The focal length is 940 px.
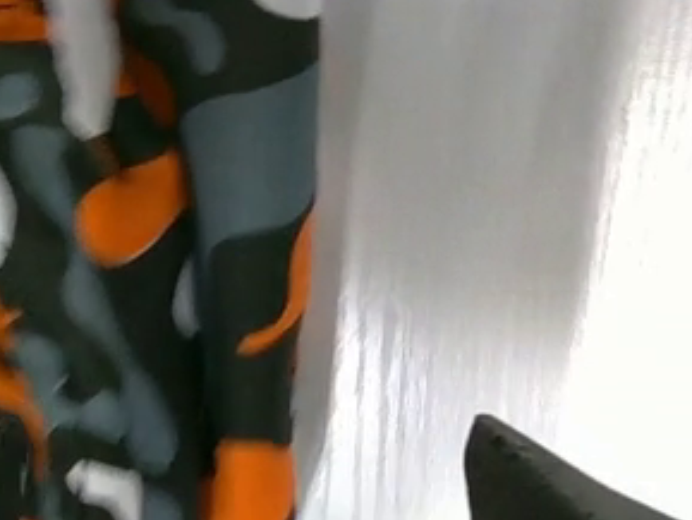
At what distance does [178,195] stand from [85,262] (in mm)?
20

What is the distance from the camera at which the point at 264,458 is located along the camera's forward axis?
0.557ft

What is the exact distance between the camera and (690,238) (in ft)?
0.607

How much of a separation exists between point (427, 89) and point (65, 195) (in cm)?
7.2

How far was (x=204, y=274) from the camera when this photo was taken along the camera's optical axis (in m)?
0.158

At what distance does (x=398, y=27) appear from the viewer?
182 mm

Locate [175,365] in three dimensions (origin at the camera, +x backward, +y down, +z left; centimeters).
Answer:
(-16.1, 1.8, 3.0)

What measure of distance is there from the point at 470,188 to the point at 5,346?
9.4 cm

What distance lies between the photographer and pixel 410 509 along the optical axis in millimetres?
210

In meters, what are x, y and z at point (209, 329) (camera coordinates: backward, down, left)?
(-0.161, 0.012, 0.024)

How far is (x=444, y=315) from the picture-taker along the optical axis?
0.644 ft

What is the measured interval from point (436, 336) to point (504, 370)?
1.5 centimetres

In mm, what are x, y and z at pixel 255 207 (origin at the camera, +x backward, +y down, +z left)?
(-151, -8, 15)

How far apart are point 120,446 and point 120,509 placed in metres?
0.013

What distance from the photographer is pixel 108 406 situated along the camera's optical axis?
164mm

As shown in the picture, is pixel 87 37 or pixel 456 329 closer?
pixel 87 37

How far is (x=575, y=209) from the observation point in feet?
0.612

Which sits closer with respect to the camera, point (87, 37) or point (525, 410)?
point (87, 37)

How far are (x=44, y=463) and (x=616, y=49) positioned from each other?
5.14 inches

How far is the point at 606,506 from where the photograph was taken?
0.104 m
